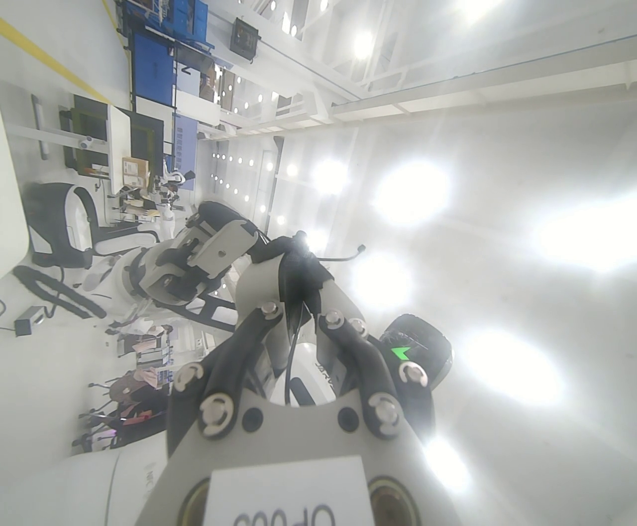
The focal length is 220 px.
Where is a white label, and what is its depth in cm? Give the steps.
Position in the image: (326, 492)
Opposite edges: (209, 491), (367, 491)
Apparent size = 367 − 209 = 158 px
Physical size ≈ 3.6 cm
Distance = focal length × physical size / apparent size = 220 × 3.6 / 158 = 5.0 cm
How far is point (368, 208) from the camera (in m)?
4.673
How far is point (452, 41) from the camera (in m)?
3.361
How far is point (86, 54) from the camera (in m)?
2.652
